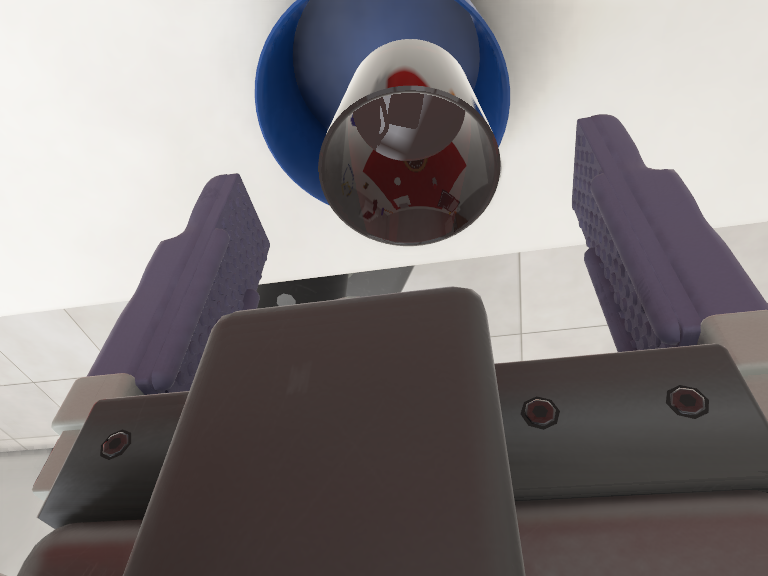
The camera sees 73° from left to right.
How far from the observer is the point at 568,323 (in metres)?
1.465

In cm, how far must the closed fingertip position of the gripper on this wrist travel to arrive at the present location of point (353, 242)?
17.2

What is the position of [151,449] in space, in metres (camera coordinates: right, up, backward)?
(-0.034, -0.023, -0.075)

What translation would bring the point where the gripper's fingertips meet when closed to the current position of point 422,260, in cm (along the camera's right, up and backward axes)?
(1.8, -1.2, -17.8)

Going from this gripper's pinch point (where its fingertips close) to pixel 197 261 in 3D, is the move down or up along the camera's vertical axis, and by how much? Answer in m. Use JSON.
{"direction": "down", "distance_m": 0.023}

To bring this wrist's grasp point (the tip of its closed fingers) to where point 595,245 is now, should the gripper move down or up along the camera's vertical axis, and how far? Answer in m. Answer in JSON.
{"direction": "down", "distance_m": 0.019}

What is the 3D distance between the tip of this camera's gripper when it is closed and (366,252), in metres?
0.176

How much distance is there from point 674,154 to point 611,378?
256 millimetres

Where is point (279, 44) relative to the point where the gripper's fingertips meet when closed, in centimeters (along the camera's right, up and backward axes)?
(-4.9, 6.8, -5.4)

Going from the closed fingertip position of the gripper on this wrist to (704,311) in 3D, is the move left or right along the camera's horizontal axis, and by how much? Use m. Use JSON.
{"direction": "right", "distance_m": 0.045}

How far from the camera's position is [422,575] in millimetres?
36

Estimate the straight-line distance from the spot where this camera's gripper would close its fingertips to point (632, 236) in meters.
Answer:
0.070

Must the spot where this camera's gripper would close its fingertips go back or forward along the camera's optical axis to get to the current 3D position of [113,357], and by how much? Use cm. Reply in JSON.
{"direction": "back", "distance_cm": 5.0}

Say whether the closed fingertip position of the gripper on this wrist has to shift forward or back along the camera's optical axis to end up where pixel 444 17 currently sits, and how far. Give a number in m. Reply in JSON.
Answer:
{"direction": "forward", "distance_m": 0.072}

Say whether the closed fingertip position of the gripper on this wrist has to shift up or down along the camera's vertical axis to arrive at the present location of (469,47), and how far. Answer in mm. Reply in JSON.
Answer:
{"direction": "up", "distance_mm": 78}

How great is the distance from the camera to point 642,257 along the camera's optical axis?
0.322 ft

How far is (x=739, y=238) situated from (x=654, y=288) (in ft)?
4.615

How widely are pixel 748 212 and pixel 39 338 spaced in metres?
1.814

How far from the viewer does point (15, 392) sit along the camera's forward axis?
1.795 meters

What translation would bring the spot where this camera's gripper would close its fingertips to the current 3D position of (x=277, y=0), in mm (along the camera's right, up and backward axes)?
(-54, 98, -77)
